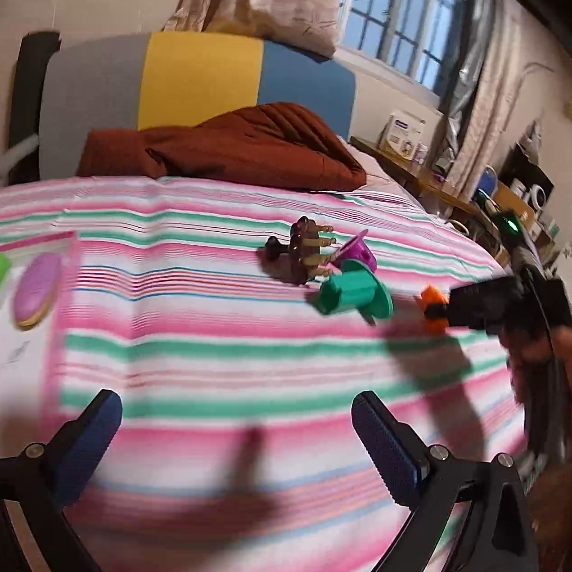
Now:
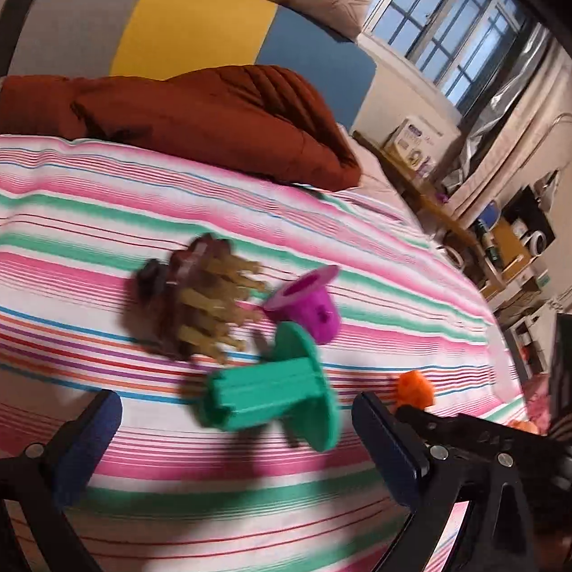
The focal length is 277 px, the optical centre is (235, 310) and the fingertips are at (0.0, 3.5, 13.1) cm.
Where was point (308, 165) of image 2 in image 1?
[330, 176]
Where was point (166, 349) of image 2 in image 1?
[295, 278]
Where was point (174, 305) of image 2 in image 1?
[302, 246]
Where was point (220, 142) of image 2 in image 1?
[270, 170]
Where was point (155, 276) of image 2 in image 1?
[275, 244]
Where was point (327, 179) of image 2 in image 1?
[344, 184]
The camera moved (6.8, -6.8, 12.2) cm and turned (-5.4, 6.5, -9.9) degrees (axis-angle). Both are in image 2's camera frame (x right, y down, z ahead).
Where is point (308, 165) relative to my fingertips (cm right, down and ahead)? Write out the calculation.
Same point in image 1: (330, 176)
Lens distortion: too large to triangulate
Estimated depth ~ 27.2 cm
Right of the camera ~ 8.1 cm
Down from the camera ~ -16.2 cm
From the fingertips = (right, down, depth) - fingertips = (8.1, -16.2, 27.2) - (0.0, 3.5, 13.1) = (8.1, -19.7, 14.1) cm
Between the fingers? no
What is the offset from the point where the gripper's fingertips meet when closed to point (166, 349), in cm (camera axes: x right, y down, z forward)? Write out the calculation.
Same point in image 1: (295, 278)
Lens distortion: small
Corrected for the turn = (295, 278) rotated by (5.4, -6.5, 9.9) degrees = (270, 260)
Disparity in x = 270 - 166 = 104 px
Pixels from centre = 270 - 235 = 35 px
Depth = (focal length * move right - pixels from centre * move ahead) / disparity = (277 * 6.8 - 35 * 12.2) / 104 = (1883.6 - 427) / 104 = 1456.6 / 104 = 14.0 cm
Right of the camera = (x - centre x) * depth / focal length = (166 - 235) * 14.0 / 277 = -3.5 cm
Down from the camera = (y - centre y) * depth / focal length = (349 - 310) * 14.0 / 277 = 2.0 cm
From the fingertips = (right, down, depth) - fingertips = (-3.5, 2.0, 14.0) - (0.0, 3.5, 13.1) = (-3.5, -1.5, 0.9) cm
Between the fingers? maybe
